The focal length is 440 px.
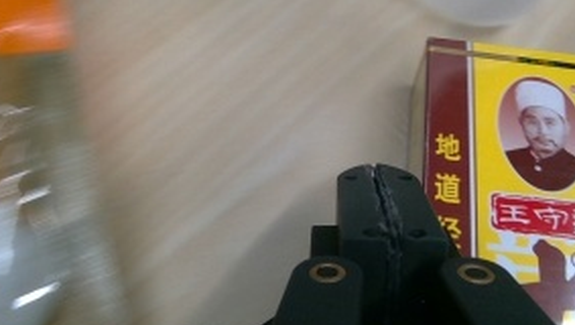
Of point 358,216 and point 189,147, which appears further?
point 189,147

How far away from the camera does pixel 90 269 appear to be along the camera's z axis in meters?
0.101

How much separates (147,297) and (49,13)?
0.240ft

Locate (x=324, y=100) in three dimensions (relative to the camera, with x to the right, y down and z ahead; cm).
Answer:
(1.2, -1.9, 13.9)

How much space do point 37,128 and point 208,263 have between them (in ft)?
0.166

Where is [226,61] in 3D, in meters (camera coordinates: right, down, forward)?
(-0.019, -0.033, 0.147)

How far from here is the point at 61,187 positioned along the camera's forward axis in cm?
10.3

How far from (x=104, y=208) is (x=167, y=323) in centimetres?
3.7

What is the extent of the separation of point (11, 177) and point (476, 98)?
4.54 inches

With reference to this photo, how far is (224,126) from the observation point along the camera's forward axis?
13.6 centimetres

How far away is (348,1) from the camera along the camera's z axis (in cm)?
15.7

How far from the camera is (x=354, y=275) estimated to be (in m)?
0.068

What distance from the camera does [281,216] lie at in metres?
0.123

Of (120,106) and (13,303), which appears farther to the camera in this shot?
(120,106)

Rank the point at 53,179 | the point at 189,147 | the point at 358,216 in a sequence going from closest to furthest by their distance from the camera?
the point at 358,216 → the point at 53,179 → the point at 189,147

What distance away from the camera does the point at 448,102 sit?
0.390 feet

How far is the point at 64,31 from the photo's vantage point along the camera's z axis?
4.40 inches

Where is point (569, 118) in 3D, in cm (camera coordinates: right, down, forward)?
(7.8, -1.2, 11.4)

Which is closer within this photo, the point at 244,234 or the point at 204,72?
the point at 244,234

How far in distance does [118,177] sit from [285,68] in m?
0.061

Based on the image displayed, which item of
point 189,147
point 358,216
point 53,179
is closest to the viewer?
point 358,216

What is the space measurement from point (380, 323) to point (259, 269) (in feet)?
0.158

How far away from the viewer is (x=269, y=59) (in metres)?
0.147
